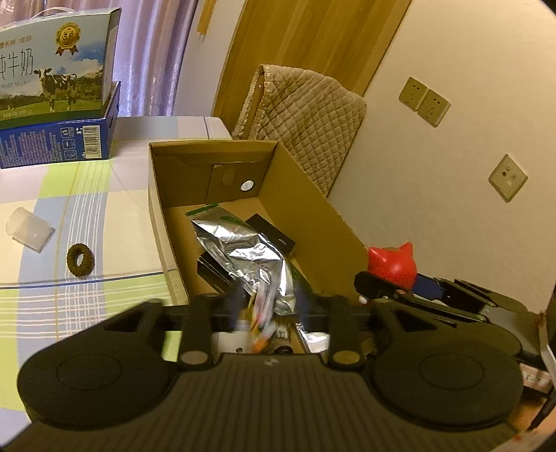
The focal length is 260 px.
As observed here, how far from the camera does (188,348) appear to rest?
0.209ft

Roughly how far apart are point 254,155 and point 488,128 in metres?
0.591

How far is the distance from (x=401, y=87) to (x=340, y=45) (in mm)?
232

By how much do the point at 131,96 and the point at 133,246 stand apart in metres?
1.195

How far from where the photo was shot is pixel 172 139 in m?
0.539

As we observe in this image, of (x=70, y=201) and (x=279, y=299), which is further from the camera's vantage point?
(x=70, y=201)

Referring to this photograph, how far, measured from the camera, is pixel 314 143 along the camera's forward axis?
797 mm

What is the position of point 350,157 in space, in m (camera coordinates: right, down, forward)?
(0.278, -0.238, 0.897)

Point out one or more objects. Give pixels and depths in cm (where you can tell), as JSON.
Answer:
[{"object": "brown hair tie", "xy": [81, 260]}, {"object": "cardboard box", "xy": [306, 223], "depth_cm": 39.2}, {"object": "worktop", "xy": [115, 223], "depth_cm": 35.3}, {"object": "translucent cup", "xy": [30, 232]}, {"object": "silver foil pouch", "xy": [240, 250], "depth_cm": 30.9}]

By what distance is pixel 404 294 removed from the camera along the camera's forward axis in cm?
16.0

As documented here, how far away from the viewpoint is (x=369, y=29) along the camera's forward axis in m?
0.599

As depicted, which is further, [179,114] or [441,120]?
[179,114]

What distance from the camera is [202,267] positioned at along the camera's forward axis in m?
0.324

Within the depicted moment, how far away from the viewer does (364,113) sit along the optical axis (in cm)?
79.9

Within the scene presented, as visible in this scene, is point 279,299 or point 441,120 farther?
point 441,120

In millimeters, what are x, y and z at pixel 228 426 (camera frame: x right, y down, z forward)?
(-9, 40, 39)

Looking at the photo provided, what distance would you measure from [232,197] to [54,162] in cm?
38.0

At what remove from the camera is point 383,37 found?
24.73 inches
